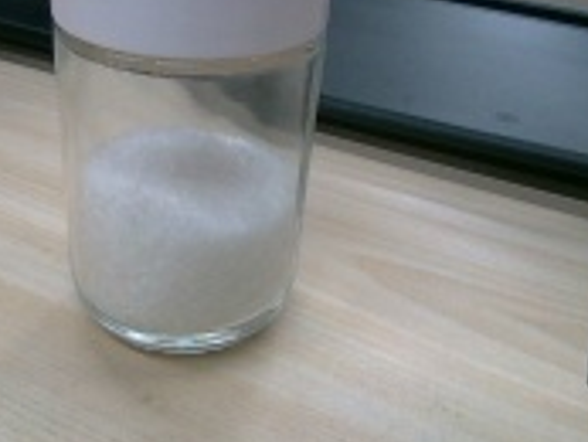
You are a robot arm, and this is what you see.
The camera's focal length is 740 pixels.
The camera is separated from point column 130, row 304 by 17.4 cm.
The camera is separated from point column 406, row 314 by 21.4 cm.
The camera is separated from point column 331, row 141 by 30.2 cm.
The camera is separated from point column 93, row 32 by 13.8 cm.
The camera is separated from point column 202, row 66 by 14.0 cm.
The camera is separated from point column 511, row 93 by 33.6 cm.
